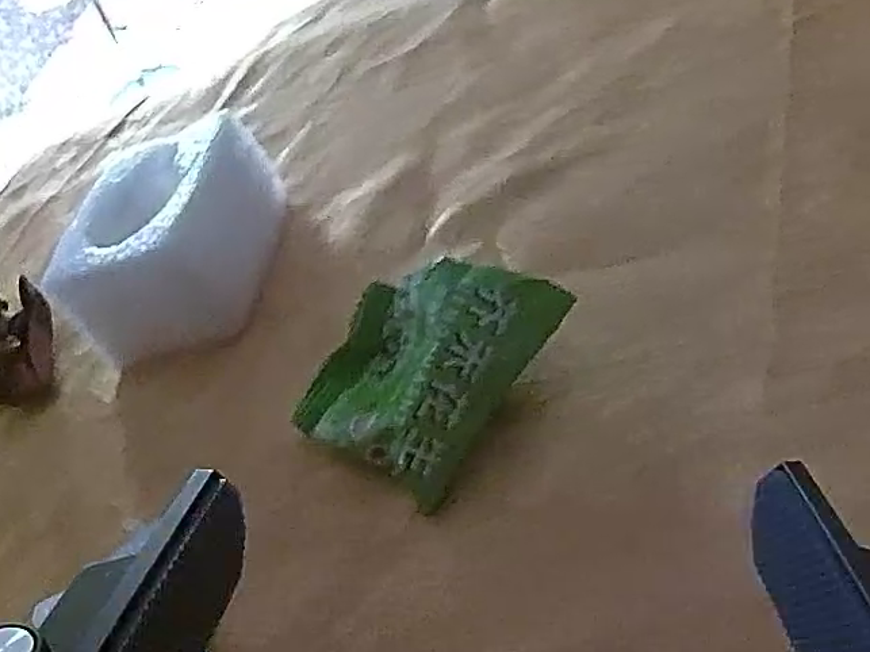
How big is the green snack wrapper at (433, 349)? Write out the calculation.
True size ≈ 5.3 cm
Edge pixels: (362, 457), (489, 267)
Apparent size = √((489 - 362)² + (457 - 267)²) = 229 px
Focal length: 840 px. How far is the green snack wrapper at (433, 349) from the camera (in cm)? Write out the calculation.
Depth = focal length · true size / apparent size = 840 · 5.3 / 229 = 19.4 cm
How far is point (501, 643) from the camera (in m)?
0.15
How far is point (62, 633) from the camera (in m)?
0.08
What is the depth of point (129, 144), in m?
0.42
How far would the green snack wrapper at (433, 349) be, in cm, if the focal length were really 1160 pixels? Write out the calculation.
Depth = focal length · true size / apparent size = 1160 · 5.3 / 229 = 26.8 cm
